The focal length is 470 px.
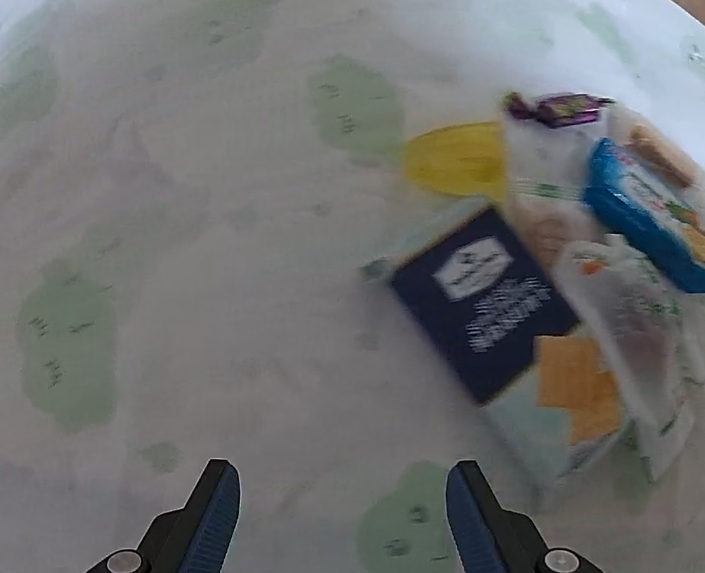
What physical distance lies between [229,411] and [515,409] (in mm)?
104

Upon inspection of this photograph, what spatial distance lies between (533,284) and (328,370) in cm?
8.6

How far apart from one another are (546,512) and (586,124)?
0.21m

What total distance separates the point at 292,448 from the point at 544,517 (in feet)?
0.35

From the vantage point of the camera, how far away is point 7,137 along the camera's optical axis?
7.19 inches

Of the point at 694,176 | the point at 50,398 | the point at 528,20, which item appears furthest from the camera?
the point at 528,20

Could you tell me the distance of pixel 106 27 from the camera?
0.701ft

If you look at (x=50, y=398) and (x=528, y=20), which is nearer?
(x=50, y=398)

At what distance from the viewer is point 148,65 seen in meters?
0.21

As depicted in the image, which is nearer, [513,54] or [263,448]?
[263,448]

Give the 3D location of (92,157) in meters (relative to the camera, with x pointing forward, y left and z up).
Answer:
(0.185, 0.116, 0.062)

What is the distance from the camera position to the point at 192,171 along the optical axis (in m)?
0.19

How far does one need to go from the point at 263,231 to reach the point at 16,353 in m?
0.11

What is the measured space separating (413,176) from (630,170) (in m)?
0.12

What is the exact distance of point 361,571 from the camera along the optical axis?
14.8 cm

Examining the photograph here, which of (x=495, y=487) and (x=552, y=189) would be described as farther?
(x=552, y=189)

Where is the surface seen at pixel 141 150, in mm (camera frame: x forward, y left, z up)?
(190, 93, 63)

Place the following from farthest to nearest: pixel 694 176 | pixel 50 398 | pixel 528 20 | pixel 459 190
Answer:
pixel 528 20, pixel 694 176, pixel 459 190, pixel 50 398

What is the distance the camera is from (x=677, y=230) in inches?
7.88

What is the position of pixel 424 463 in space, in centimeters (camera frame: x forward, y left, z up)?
(16.5, -2.7, -6.5)

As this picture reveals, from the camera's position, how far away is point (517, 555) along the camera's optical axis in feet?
0.23

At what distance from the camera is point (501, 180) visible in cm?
18.2

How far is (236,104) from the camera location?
205 millimetres
